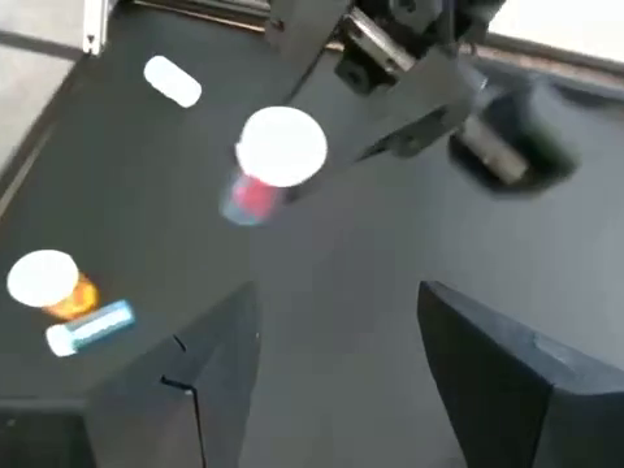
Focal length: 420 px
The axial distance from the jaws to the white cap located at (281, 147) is 4.4 cm.
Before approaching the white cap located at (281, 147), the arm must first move 2.0 cm to the left and 3.3 cm up.
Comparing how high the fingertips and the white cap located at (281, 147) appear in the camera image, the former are lower.
